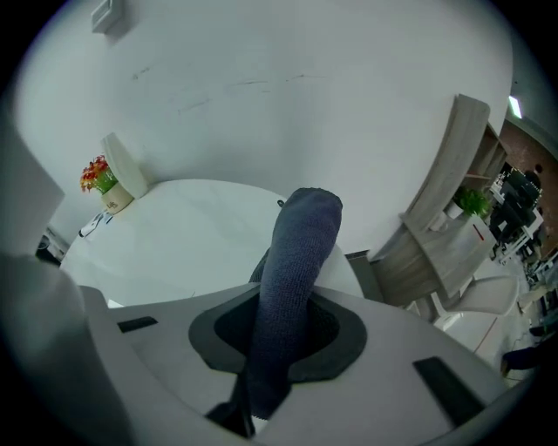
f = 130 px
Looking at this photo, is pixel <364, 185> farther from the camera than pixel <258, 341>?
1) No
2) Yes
2

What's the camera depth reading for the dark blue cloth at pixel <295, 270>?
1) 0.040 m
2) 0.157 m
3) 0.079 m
3

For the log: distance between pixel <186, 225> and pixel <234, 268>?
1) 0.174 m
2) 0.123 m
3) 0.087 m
2

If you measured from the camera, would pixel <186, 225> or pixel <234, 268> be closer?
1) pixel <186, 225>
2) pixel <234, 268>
2

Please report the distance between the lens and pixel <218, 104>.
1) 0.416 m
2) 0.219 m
2

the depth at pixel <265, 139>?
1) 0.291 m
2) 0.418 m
1

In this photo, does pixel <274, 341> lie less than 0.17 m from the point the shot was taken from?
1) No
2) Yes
2

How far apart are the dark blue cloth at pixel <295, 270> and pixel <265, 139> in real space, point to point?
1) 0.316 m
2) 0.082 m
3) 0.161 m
1

